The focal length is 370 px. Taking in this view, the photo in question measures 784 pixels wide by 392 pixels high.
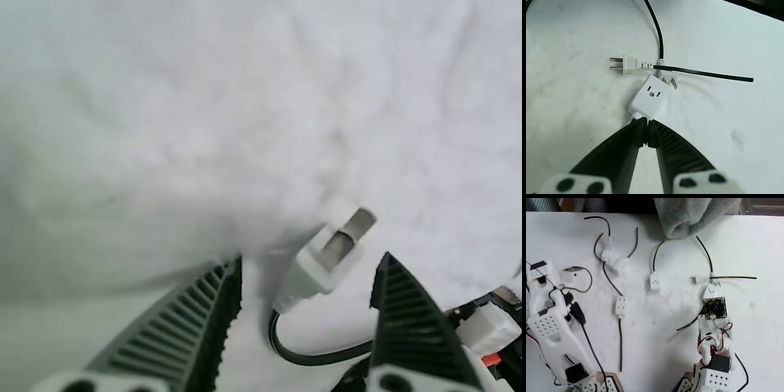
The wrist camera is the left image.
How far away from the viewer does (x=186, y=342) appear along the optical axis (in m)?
0.09

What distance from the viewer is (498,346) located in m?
0.23
